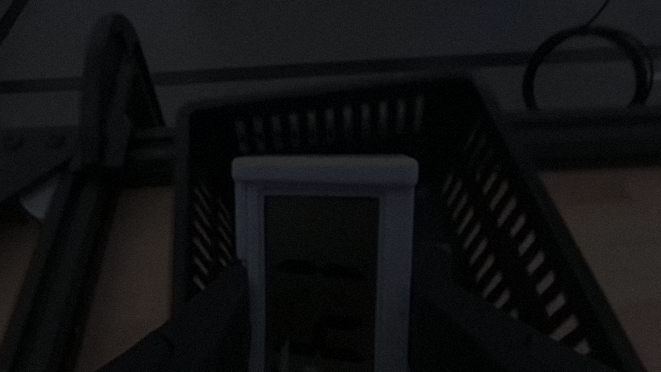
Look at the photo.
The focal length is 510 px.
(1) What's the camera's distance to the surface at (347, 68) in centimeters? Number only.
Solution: 164.2
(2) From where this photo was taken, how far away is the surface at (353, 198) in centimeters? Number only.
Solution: 10.1
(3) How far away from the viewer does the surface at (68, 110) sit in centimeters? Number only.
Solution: 150.4
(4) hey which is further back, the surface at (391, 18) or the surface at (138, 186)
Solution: surface at (391, 18)
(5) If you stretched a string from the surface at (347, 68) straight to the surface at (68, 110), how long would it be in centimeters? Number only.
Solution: 88.8
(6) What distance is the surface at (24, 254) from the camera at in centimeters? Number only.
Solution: 20.3
